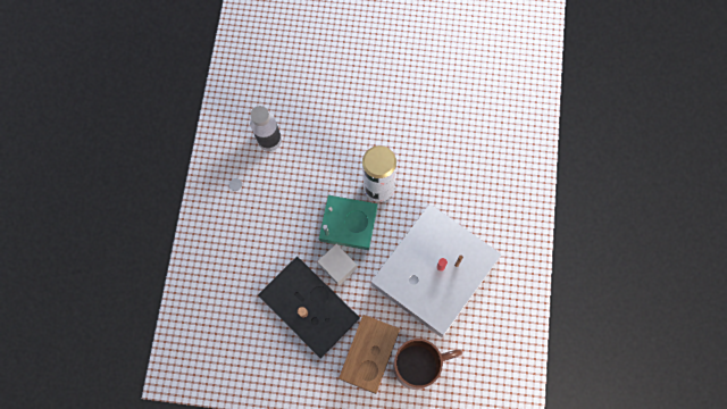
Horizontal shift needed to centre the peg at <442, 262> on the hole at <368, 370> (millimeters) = 200
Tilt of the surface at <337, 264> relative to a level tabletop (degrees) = 0
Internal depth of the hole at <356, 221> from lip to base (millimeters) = 5
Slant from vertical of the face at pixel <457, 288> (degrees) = 90
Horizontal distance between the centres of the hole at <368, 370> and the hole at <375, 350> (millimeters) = 31
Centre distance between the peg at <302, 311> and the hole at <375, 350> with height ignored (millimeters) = 132
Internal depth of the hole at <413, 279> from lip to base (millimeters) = 6
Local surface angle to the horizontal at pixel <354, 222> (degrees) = 0
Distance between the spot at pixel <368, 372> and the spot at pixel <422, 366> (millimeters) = 104
